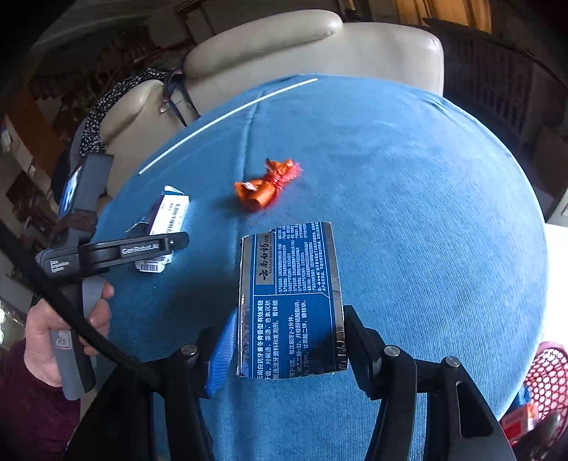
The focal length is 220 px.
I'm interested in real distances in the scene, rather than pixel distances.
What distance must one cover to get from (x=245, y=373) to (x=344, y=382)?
0.250 ft

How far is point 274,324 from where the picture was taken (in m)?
0.103

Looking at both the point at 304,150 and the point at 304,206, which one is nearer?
the point at 304,206

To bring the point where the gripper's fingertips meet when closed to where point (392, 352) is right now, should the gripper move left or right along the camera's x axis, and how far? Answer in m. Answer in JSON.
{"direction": "right", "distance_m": 0.040}

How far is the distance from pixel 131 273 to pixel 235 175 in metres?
0.208

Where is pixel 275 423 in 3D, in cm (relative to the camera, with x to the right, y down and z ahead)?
(-0.9, 12.7, 12.2)

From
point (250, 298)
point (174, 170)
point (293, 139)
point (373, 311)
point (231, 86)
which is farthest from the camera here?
point (231, 86)

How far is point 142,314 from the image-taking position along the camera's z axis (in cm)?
20.9

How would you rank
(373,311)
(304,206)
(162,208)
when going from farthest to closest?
(162,208), (304,206), (373,311)

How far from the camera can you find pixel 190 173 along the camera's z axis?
0.348 meters

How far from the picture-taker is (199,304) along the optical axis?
195 millimetres

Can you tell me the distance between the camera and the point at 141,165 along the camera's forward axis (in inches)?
19.90

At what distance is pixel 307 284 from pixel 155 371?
8.3cm

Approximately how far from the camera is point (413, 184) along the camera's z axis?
0.200 metres

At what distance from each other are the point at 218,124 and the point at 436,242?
526mm

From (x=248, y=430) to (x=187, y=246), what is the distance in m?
0.206

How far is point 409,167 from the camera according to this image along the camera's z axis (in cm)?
21.5

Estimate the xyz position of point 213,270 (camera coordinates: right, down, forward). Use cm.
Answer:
(-7.5, 2.1, 21.2)

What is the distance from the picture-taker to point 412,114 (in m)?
0.279

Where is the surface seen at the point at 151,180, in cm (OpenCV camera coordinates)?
(-30.5, -15.7, 40.3)

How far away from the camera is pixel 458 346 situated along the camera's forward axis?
11.2cm

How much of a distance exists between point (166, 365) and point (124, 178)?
45.81 inches

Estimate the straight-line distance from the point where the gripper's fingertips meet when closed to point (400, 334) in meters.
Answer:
0.084

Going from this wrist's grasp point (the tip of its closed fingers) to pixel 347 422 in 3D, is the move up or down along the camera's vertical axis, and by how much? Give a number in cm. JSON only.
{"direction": "down", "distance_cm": 8.2}

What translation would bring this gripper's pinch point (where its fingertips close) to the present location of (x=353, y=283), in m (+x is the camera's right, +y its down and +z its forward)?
(0.050, -0.010, 0.037)

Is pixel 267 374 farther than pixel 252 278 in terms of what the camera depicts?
No

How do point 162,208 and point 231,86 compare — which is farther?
point 231,86
